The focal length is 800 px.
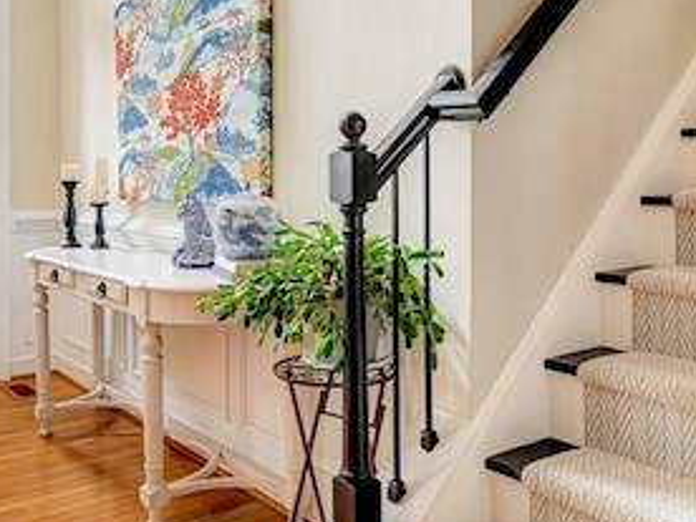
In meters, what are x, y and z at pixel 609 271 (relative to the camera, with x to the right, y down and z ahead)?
(0.68, 0.02, 2.22)

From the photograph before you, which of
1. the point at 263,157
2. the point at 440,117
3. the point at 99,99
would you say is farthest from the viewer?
the point at 99,99

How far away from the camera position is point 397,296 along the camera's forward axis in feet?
5.85

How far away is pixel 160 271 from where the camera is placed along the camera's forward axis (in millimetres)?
2613

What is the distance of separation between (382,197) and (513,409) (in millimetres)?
607

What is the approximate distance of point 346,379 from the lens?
175cm

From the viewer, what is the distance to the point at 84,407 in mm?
3361

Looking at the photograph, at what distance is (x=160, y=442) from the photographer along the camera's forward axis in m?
2.42

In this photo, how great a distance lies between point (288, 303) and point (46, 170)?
8.56 ft

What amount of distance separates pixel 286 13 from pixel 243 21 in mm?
193

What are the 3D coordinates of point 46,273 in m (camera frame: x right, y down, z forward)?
(-1.22, 0.05, 3.12)

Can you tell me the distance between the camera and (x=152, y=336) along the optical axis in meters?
2.42

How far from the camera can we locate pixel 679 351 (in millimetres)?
2063

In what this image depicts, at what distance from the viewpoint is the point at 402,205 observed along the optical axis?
6.86 ft

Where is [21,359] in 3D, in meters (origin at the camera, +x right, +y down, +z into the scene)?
(-1.68, 0.50, 4.02)

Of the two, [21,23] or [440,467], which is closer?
[440,467]

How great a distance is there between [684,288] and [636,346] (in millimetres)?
206

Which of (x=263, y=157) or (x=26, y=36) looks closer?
(x=263, y=157)

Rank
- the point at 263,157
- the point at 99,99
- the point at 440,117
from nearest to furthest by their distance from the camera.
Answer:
the point at 440,117 → the point at 263,157 → the point at 99,99

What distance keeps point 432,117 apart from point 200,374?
154 centimetres

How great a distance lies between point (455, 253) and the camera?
1.96 m

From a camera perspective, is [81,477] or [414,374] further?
[81,477]

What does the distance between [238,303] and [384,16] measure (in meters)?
0.86
